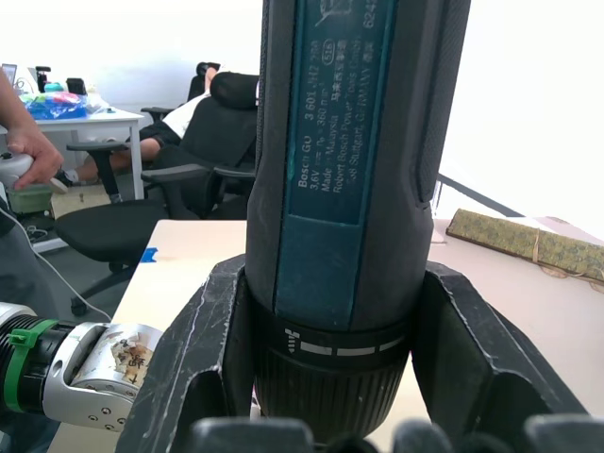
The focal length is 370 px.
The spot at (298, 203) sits 6 cm from the camera.
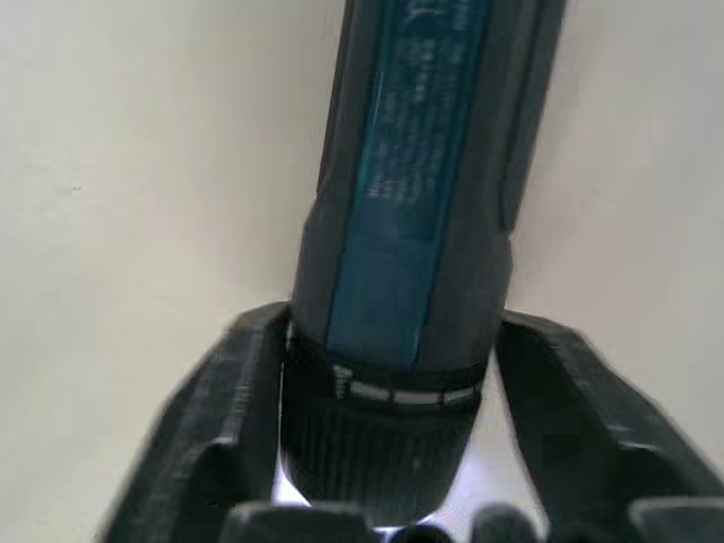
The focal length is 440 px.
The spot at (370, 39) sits 6 cm from the camera.
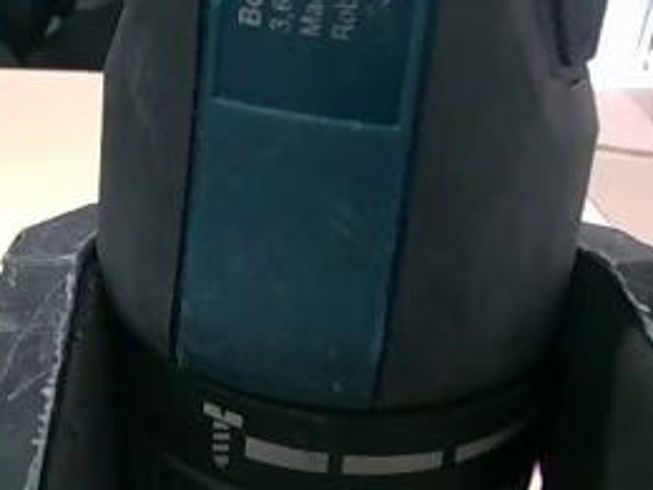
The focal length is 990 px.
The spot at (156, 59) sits 6 cm from the camera.
